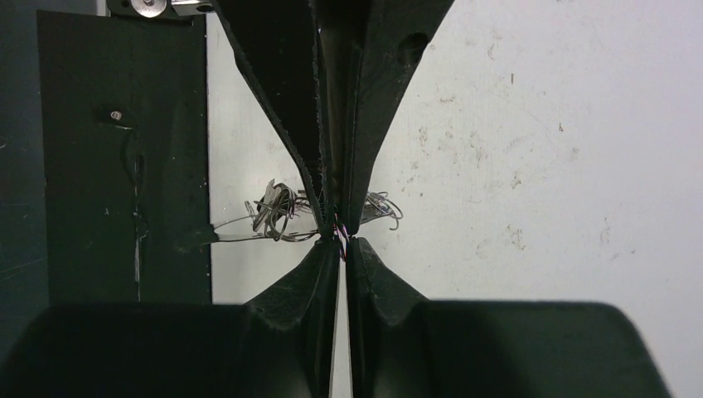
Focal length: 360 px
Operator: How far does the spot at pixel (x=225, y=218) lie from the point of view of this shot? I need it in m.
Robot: 0.348
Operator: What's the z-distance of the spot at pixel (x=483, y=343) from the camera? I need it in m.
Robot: 0.031
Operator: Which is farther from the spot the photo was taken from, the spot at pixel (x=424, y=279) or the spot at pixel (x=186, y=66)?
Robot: spot at pixel (x=424, y=279)
